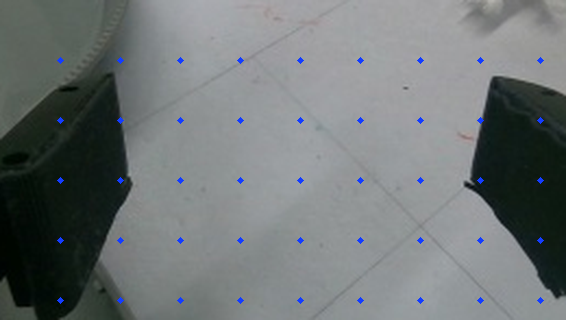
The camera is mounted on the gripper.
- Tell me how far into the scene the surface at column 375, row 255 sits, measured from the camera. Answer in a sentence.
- It's 15 cm away.
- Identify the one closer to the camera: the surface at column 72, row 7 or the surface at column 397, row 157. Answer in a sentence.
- I'd say the surface at column 397, row 157.
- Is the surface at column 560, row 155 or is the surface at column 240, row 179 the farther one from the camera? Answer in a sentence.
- The surface at column 240, row 179 is more distant.
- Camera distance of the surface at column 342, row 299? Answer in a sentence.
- It's about 15 cm away.
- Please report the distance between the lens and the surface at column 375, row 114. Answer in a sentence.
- The surface at column 375, row 114 sits about 18 cm away.
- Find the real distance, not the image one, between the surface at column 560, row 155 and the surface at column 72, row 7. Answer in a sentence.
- I'd say 19 cm.
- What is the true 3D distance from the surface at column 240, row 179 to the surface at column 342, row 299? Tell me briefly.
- Somewhere around 5 cm.
